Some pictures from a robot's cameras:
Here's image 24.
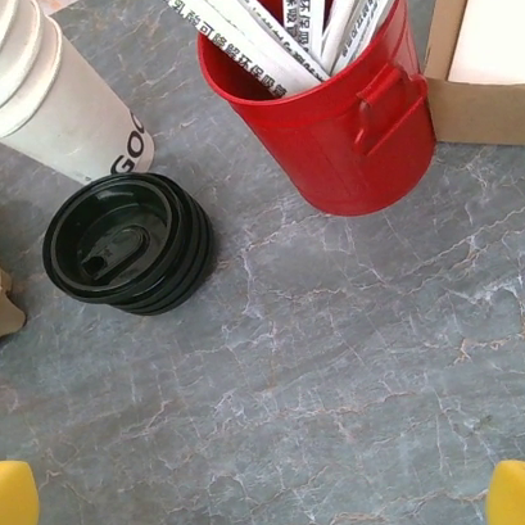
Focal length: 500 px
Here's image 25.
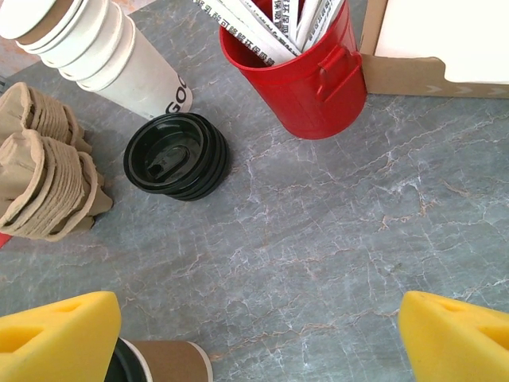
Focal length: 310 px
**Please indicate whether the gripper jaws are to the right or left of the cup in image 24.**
Right

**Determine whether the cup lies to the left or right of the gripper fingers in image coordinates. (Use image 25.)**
Left

